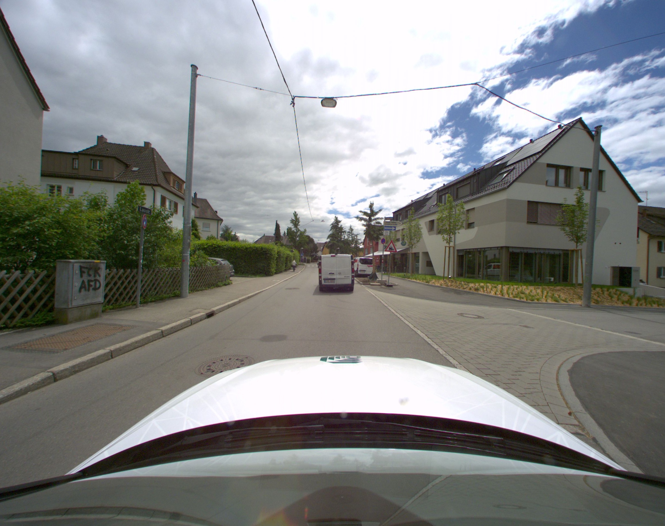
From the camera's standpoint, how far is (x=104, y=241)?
741 cm

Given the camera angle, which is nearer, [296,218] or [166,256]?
[166,256]

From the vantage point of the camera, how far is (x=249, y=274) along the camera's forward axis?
68.5 ft

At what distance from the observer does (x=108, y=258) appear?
263 inches

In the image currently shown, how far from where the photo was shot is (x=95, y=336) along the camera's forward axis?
464 cm

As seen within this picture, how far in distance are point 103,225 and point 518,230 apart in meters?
23.1

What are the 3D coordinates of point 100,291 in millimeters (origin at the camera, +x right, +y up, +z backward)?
(-5532, -684, -5806)

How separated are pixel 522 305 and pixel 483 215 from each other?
1117cm

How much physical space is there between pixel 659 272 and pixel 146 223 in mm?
48183

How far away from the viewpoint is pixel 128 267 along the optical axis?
25.9 feet

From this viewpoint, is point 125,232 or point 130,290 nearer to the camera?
point 125,232

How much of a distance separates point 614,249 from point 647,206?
2629 centimetres

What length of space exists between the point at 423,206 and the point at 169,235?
31.2 meters

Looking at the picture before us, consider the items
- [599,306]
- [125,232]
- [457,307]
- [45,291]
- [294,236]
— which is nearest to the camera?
[45,291]

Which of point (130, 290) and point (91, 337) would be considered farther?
point (130, 290)

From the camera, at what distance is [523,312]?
9.47 metres

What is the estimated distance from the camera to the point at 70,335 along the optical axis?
15.1 ft

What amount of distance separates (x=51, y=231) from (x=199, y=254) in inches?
268

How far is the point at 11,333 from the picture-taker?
4.44 meters

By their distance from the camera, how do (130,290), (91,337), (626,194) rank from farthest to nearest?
1. (626,194)
2. (130,290)
3. (91,337)

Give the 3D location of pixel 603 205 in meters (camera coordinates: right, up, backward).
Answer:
(21.31, 4.42, -19.93)

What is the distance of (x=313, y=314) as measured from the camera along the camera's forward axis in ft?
24.9

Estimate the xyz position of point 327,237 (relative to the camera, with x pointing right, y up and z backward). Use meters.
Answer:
(-2.53, 6.10, -64.61)
